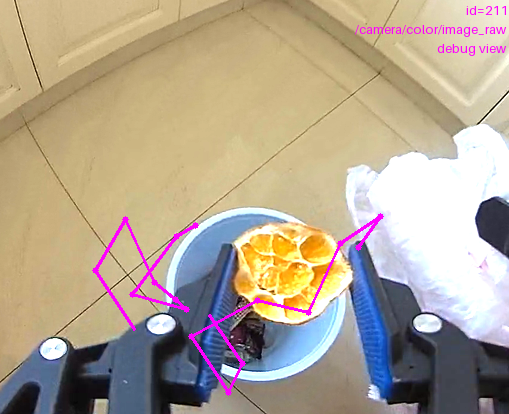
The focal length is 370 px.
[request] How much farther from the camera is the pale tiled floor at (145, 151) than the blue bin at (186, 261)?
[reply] 31.7 cm
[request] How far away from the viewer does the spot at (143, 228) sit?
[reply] 75.9 cm
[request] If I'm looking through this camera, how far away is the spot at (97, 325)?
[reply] 65.8 cm
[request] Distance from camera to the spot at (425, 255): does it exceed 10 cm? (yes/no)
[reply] Yes
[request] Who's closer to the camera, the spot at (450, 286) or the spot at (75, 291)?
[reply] The spot at (450, 286)
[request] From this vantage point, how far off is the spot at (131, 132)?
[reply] 84.3 cm
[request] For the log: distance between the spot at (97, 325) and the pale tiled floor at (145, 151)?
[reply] 40.9 cm
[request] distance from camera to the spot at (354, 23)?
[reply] 100.7 cm
